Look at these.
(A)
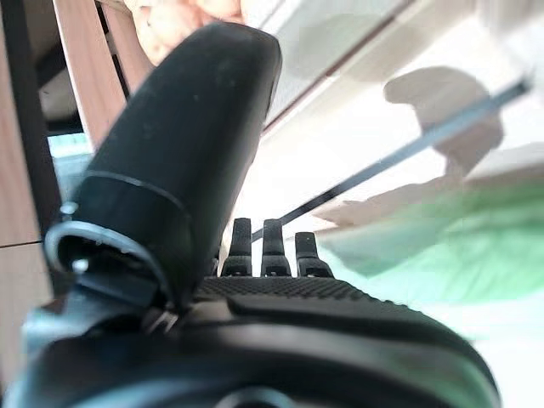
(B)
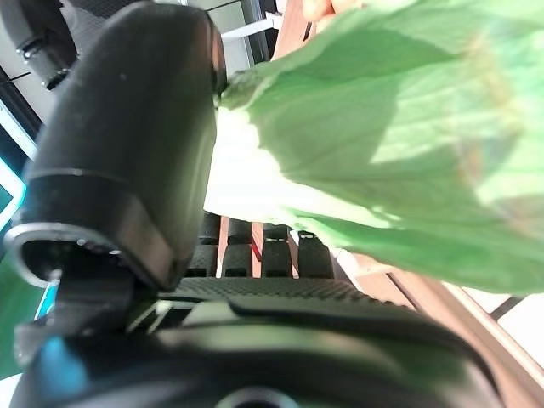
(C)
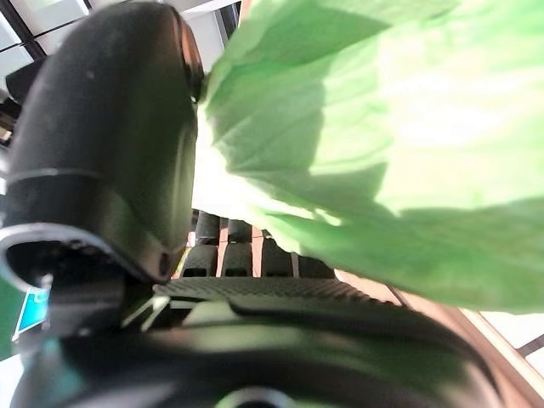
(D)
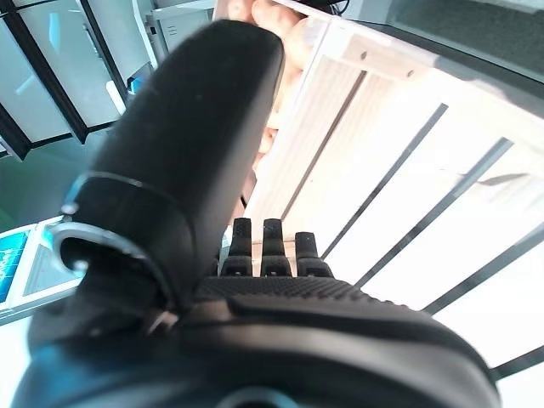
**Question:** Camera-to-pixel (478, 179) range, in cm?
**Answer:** 26

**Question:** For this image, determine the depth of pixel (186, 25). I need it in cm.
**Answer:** 142

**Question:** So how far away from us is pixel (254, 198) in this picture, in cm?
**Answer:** 38

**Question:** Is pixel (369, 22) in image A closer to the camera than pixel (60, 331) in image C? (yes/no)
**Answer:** no

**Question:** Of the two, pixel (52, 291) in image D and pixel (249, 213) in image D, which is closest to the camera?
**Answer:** pixel (249, 213) in image D

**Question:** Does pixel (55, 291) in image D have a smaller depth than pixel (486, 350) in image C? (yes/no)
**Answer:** no

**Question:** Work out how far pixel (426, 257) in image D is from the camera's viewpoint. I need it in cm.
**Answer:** 30

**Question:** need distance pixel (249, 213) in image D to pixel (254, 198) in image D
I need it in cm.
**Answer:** 3

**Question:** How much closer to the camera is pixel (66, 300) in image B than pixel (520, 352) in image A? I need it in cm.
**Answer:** 13

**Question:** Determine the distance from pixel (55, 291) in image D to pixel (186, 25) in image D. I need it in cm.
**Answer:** 150

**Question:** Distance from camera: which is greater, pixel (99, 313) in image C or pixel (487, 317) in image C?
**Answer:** pixel (487, 317) in image C

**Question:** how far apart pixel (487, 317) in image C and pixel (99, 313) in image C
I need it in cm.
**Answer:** 43

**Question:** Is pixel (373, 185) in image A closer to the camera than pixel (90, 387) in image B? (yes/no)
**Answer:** no

